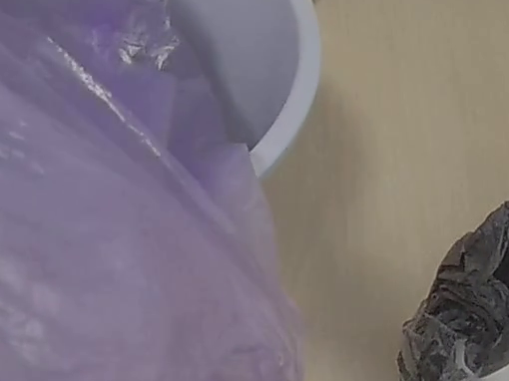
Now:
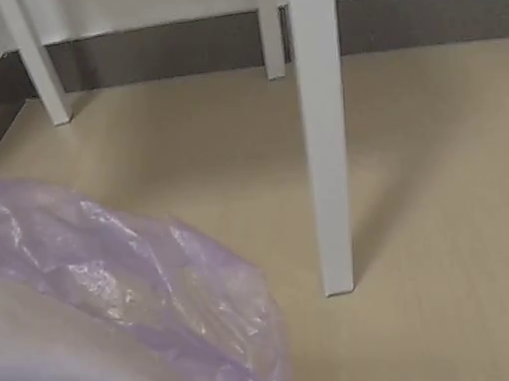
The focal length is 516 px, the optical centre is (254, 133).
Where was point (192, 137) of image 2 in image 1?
out of view
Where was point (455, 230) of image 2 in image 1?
out of view
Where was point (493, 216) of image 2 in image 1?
out of view
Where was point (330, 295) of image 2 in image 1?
hidden
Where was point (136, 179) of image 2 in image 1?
out of view
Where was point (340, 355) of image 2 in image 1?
hidden
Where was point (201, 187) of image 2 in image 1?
out of view
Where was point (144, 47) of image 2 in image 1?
out of view
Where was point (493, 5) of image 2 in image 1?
out of view
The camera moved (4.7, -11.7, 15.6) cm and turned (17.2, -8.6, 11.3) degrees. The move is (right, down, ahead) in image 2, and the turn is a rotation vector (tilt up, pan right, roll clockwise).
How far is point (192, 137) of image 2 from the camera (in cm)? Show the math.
Match in image 1: out of view, so can't triangulate
Depth by eye ~ 67.1 cm
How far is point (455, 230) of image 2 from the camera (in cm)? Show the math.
Match in image 1: out of view, so can't triangulate
Depth by eye ~ 48.2 cm
